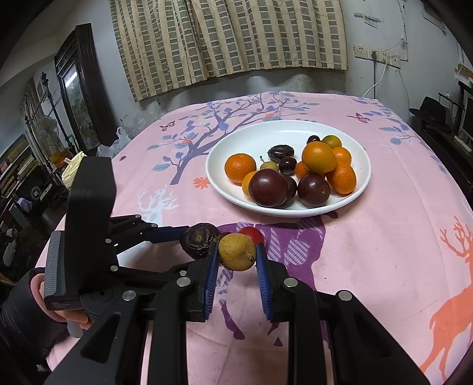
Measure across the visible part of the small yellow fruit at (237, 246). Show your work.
Real size ~ 2.6 cm
Opposite edges: (237, 232), (237, 271)
Apparent size = 271 - 232 = 39 px
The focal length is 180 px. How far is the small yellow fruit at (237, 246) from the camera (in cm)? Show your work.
Depth = focal length * real size / apparent size = 180 * 2.6 / 39 = 12.0 cm
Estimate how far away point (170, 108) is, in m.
1.146
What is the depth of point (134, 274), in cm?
12.1
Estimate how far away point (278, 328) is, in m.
0.129
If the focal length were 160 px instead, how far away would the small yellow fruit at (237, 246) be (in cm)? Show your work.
Depth = focal length * real size / apparent size = 160 * 2.6 / 39 = 10.7 cm
